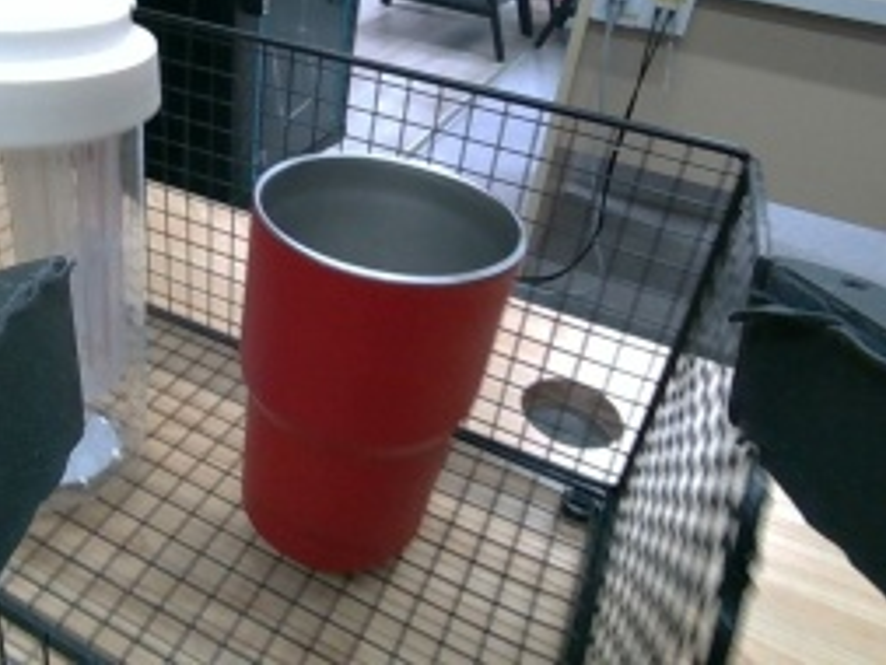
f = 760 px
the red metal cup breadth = 7.5 cm.
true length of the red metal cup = 14.4 cm.
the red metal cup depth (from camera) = 27.9 cm.
